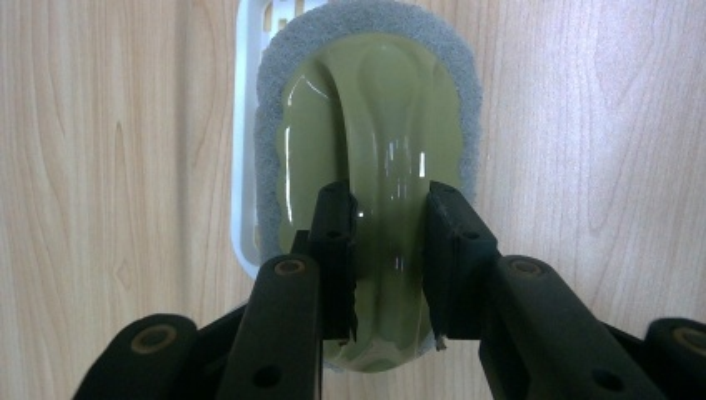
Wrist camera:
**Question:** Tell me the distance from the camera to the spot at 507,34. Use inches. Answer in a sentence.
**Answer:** The camera is separated from the spot at 507,34 by 6.8 inches.

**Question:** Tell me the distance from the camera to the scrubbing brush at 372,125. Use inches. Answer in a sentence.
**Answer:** The camera is separated from the scrubbing brush at 372,125 by 3.8 inches.

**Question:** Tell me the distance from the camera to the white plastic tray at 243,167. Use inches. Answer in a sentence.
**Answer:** The camera is separated from the white plastic tray at 243,167 by 7.8 inches.

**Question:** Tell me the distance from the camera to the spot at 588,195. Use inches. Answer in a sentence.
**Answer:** The camera is separated from the spot at 588,195 by 6.8 inches.

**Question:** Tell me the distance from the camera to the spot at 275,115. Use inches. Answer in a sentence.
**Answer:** The camera is separated from the spot at 275,115 by 4.9 inches.

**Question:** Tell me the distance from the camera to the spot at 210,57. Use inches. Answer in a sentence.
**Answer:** The camera is separated from the spot at 210,57 by 8.3 inches.

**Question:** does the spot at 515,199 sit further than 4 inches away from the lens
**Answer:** Yes.

